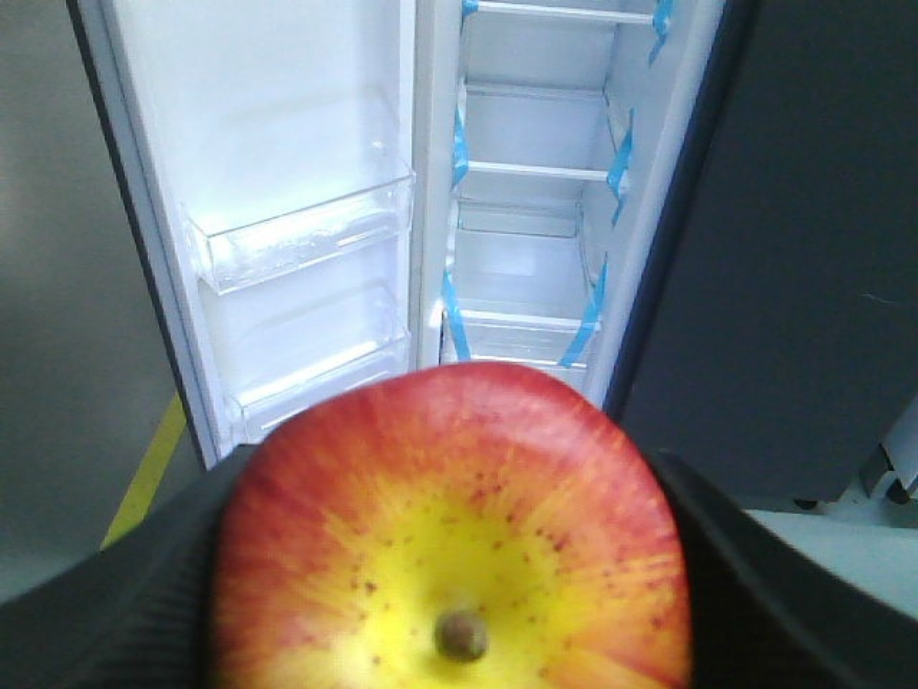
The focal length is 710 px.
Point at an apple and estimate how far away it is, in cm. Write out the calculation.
Pixel: (451, 531)
Opposite edges: (224, 526), (674, 526)
Size in pixels = 674 - 224 = 450 px
Physical size ~ 5.8 cm
Depth = focal length * physical size / size in pixels = 710 * 5.8 / 450 = 9.2 cm
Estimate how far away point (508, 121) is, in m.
1.483
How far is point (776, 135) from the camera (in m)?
0.921
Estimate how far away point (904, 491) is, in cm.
145.6
